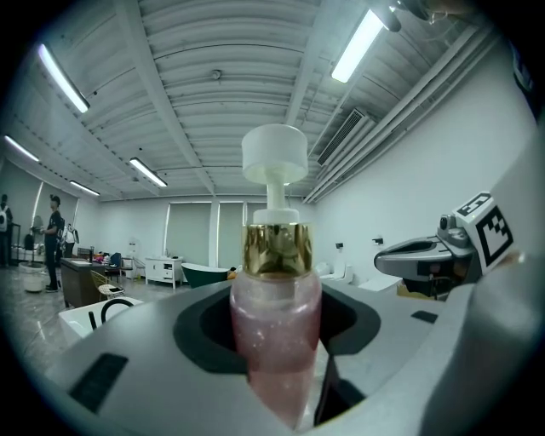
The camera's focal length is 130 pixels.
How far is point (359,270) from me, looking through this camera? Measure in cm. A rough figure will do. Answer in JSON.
{"estimate_cm": 220}
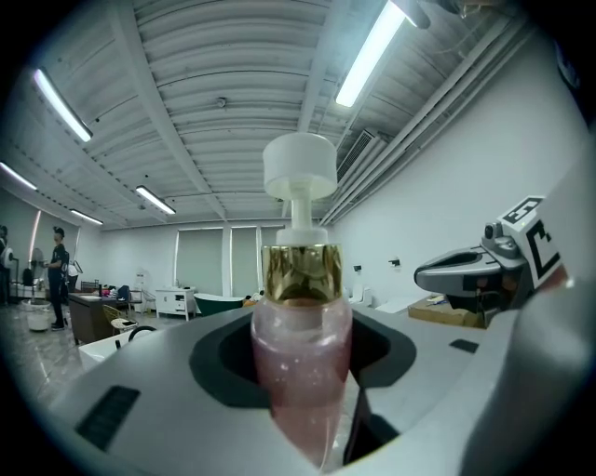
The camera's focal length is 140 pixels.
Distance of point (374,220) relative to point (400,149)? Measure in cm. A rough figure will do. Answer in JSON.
{"estimate_cm": 144}
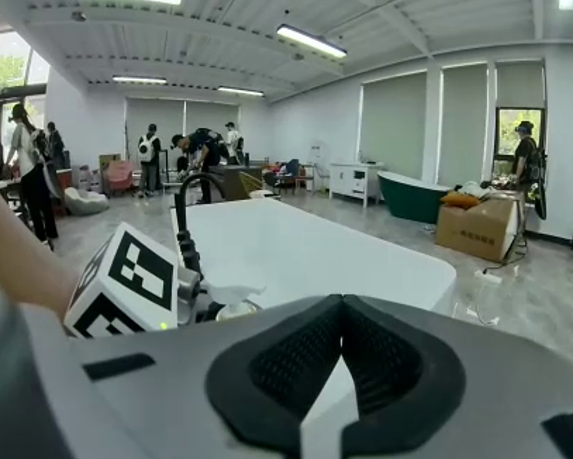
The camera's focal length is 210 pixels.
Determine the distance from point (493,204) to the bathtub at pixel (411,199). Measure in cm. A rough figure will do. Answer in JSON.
{"estimate_cm": 134}
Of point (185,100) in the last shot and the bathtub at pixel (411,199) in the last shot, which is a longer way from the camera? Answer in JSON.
{"estimate": "point (185,100) in the last shot"}
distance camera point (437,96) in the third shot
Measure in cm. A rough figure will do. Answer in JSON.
{"estimate_cm": 234}
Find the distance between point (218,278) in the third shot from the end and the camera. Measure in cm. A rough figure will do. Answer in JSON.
{"estimate_cm": 276}
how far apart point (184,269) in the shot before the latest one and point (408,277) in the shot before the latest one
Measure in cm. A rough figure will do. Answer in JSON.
{"estimate_cm": 521}
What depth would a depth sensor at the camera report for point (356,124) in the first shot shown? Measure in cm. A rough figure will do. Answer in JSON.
{"estimate_cm": 135}
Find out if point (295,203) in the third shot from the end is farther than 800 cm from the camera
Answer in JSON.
{"estimate": false}
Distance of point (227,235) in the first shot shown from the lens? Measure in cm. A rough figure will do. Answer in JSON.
{"estimate_cm": 370}
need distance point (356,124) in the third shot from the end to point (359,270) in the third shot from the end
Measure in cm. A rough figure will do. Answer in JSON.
{"estimate_cm": 257}
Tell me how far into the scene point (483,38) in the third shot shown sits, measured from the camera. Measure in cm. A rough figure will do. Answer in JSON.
{"estimate_cm": 128}
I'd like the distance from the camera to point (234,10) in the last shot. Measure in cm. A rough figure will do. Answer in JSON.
{"estimate_cm": 198}
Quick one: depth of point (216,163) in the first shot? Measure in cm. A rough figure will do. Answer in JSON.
{"estimate_cm": 256}
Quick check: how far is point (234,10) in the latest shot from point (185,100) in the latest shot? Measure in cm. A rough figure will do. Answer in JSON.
{"estimate_cm": 300}
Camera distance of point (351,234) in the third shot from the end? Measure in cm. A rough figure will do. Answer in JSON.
{"estimate_cm": 255}
